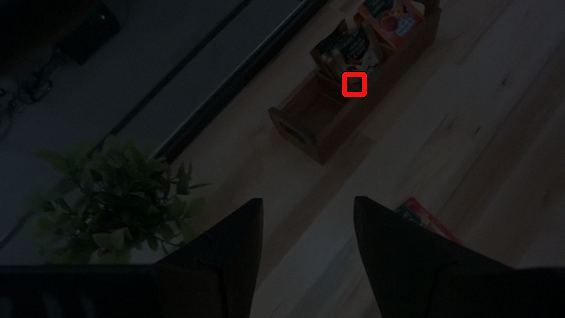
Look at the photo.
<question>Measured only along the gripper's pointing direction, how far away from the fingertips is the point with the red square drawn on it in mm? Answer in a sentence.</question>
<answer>Measured along the approach axis, the fingertips are short of the point with the red square drawn on it by 261 millimetres.</answer>
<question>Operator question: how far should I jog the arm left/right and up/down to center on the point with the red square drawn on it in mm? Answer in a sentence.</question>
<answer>To line the gripper up with the point with the red square drawn on it, it should move 74 millimetres to the right and 25 millimetres up.</answer>
